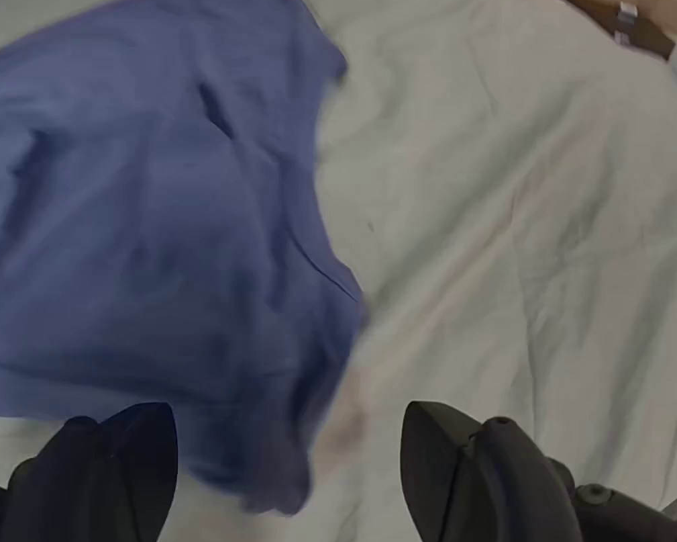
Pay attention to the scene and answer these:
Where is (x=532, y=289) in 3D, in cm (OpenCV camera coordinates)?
(9.7, 1.0, 17.7)

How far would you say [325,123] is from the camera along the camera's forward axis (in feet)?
0.737

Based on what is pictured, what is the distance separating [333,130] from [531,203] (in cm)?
12.6

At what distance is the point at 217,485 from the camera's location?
130mm

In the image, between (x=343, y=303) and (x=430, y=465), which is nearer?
(x=430, y=465)

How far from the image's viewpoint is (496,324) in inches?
6.59

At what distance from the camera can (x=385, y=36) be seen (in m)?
0.284

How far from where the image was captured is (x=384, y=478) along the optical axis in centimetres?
13.4

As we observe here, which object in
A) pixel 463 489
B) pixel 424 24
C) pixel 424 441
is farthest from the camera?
pixel 424 24

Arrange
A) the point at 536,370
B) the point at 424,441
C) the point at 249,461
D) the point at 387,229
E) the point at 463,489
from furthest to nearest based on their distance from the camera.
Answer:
the point at 387,229, the point at 536,370, the point at 249,461, the point at 424,441, the point at 463,489

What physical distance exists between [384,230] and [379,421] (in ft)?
0.298

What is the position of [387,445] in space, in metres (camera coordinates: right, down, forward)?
(0.021, 0.068, 0.141)

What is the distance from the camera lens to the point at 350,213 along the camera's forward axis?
19.2 cm

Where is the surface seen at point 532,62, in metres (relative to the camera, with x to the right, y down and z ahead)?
(0.183, -0.183, 0.286)

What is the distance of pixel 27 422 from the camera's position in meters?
0.136

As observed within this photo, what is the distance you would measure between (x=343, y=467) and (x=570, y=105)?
30.7 centimetres

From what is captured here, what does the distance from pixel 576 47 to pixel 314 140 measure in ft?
1.116

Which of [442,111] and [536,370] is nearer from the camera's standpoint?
[536,370]

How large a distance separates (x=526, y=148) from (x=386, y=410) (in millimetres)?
188

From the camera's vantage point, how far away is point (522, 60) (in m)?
0.285

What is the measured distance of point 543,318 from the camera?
170 mm

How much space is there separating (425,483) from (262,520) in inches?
2.59

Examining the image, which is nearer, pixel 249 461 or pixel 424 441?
pixel 424 441
